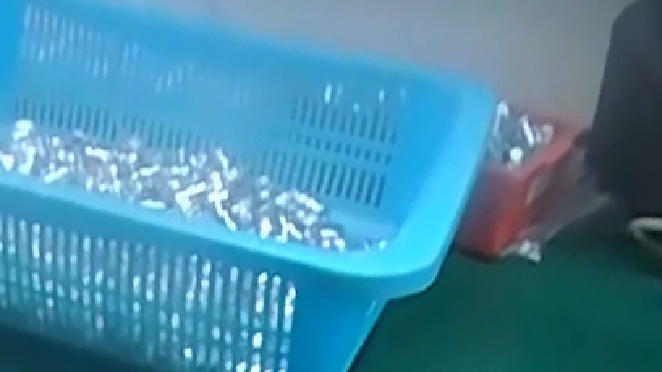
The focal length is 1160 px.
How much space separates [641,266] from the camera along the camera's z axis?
635 millimetres

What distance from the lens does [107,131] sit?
0.66m

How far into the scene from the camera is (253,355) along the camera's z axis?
0.46 m

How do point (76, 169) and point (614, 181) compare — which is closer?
point (76, 169)

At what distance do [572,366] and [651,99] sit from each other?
0.15 m

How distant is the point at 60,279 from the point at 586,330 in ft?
0.92

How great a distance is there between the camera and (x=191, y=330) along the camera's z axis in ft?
1.51

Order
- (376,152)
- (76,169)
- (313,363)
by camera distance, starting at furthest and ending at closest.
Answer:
(376,152), (76,169), (313,363)

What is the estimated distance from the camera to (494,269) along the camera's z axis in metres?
0.63

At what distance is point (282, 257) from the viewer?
0.42 m

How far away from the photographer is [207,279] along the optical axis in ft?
1.46

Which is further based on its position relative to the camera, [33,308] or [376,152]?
[376,152]

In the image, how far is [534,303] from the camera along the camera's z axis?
0.62 metres

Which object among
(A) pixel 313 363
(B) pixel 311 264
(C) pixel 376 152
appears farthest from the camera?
(C) pixel 376 152

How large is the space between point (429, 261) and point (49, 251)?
15.5 centimetres

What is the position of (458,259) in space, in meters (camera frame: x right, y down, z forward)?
(0.067, 0.039, 0.621)

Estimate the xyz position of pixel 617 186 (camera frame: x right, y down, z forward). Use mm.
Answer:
(160, 1, 671)

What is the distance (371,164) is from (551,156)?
0.315 feet

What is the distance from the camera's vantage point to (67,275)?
466 millimetres

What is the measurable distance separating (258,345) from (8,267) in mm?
111

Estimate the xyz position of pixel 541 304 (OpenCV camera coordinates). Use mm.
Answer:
(111, 63, 622)

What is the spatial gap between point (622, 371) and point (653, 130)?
13.6 centimetres

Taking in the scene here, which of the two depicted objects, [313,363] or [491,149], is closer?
[313,363]
